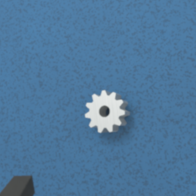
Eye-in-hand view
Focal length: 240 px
Prompt: Which sits in front relative to the camera, the gear @ column 101, row 110 or the surface at column 14, row 52?
Response: gear @ column 101, row 110

Prompt: What depth does the camera see the surface at column 122, row 68 at (cm)? Round it.
Response: 23

Prompt: Tell me the distance from the viewpoint to the surface at column 124, row 21. Give it in cm. Round it.
Response: 23

Prompt: distance camera the surface at column 56, row 108
Give it in cm. Round it.
Response: 25

Prompt: From the camera's point of view, is the surface at column 168, row 166 more than 50 centimeters away? True or false?
Response: False

